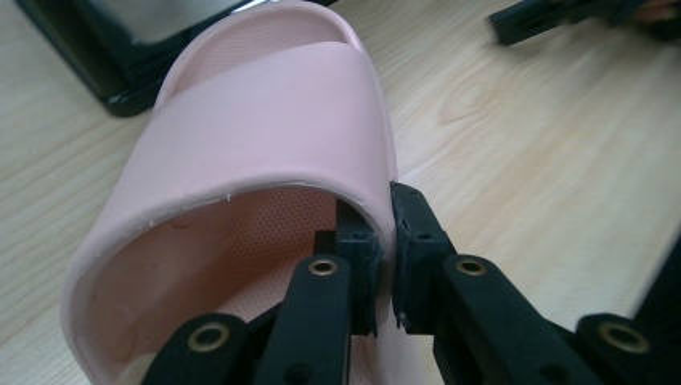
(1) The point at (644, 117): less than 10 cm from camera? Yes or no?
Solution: no
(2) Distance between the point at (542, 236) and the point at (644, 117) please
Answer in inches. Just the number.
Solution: 4.7
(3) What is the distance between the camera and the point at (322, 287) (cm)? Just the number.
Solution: 6.6
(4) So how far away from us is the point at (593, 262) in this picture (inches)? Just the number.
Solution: 6.8
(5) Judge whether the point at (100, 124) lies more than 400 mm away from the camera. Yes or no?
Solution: no
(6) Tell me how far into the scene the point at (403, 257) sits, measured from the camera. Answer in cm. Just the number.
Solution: 8.0
